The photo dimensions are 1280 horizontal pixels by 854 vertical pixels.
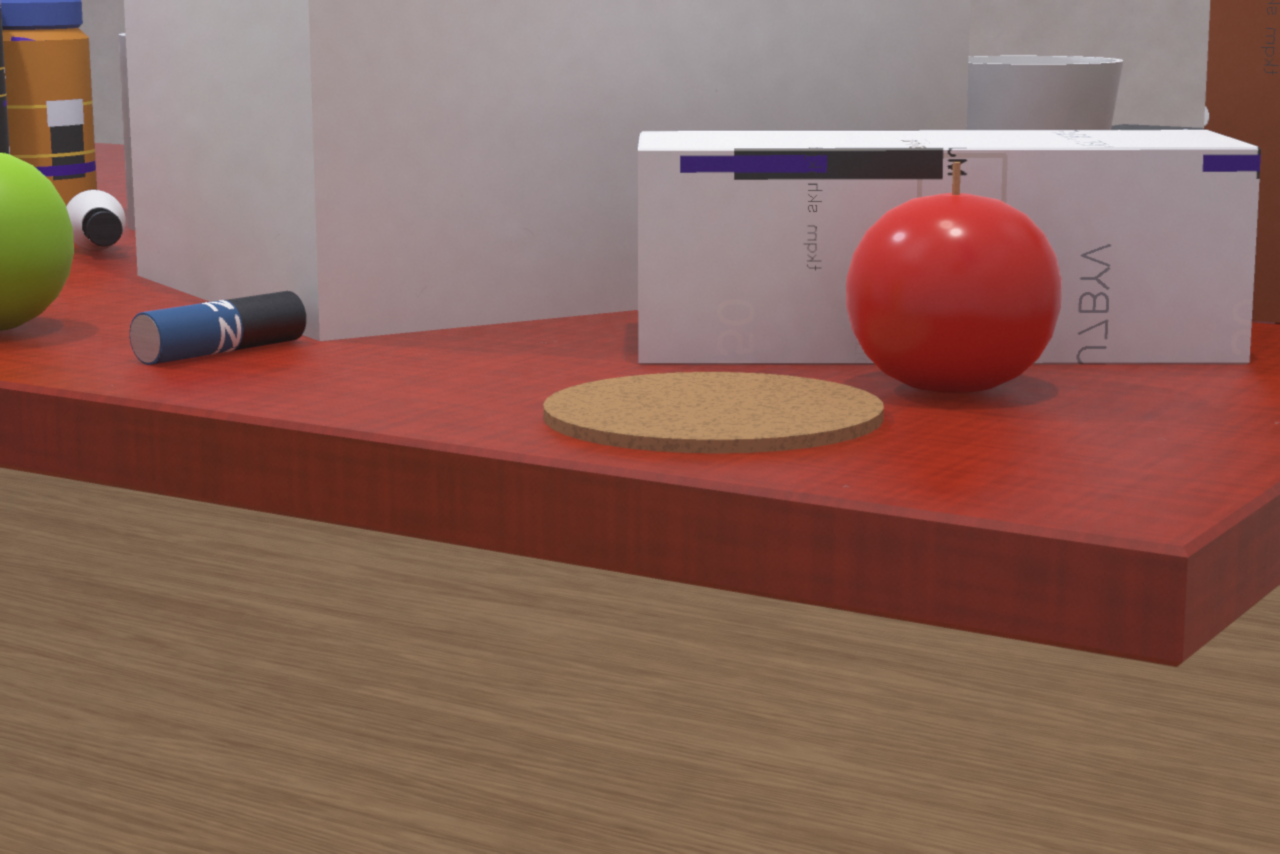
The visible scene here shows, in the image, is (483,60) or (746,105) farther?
(746,105)

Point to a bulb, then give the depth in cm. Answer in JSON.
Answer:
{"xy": [96, 220], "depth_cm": 102.2}

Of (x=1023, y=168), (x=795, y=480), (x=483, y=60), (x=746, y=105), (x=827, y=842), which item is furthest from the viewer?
(x=827, y=842)

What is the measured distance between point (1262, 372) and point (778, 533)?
0.786ft

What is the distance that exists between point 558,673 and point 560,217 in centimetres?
243.1

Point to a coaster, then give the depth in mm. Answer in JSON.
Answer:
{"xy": [713, 412], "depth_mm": 663}

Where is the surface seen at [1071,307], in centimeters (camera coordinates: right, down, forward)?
(14.6, -4.1, 75.6)

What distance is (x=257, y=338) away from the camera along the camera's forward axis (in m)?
0.79

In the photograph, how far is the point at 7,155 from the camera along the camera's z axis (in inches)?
32.30

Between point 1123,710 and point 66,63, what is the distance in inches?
89.45

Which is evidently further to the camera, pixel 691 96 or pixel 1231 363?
pixel 691 96

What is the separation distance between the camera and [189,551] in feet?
12.83

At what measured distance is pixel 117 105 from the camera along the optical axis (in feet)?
14.99

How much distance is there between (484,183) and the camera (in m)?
0.83

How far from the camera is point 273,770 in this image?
9.390 ft

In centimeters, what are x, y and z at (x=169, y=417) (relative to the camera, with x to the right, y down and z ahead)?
(-14.7, -0.3, 69.7)

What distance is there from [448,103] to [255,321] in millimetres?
110

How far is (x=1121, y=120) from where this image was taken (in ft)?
13.46

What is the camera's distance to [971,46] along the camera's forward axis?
4.14 meters
